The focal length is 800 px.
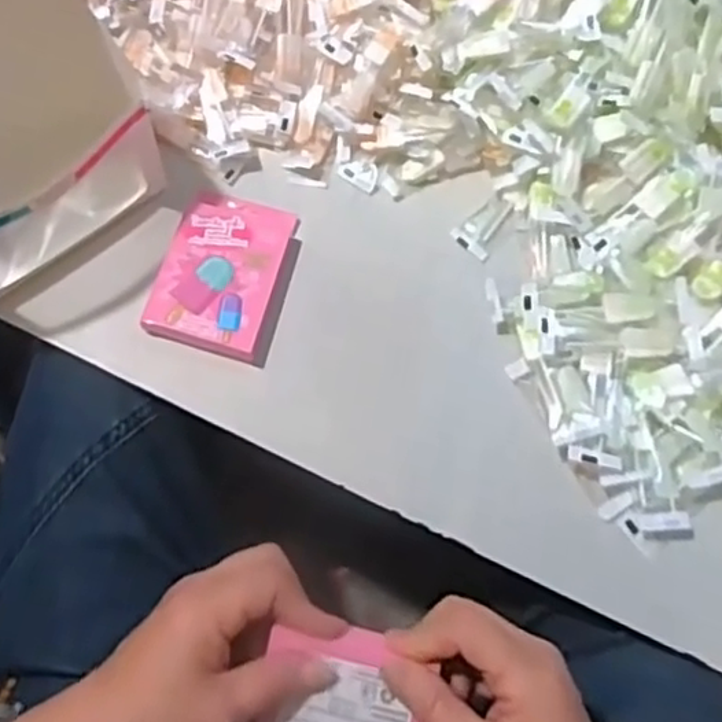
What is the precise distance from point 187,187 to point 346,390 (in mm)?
198

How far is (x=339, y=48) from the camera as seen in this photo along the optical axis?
58.7cm

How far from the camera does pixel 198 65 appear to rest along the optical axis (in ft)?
1.945

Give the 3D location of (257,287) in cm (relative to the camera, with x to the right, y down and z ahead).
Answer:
(-7.5, -5.6, 56.3)

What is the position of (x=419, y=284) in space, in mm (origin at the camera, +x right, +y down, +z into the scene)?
(41, -62, 602)

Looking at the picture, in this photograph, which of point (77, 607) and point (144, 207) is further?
point (144, 207)

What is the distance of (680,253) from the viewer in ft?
1.902

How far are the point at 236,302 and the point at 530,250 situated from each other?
0.727 feet

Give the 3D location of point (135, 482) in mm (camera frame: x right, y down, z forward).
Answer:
(-158, 77, 568)

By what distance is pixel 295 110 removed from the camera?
0.606 metres

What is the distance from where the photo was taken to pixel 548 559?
55.2 cm

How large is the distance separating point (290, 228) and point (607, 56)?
273mm

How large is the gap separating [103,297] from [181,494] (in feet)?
0.494

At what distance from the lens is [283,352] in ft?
1.908

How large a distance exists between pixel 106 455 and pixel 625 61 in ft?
1.546

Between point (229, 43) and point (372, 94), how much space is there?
0.393 ft

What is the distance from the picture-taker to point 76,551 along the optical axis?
1.794 feet

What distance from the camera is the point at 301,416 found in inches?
22.40

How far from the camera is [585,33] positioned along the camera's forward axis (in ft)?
1.831
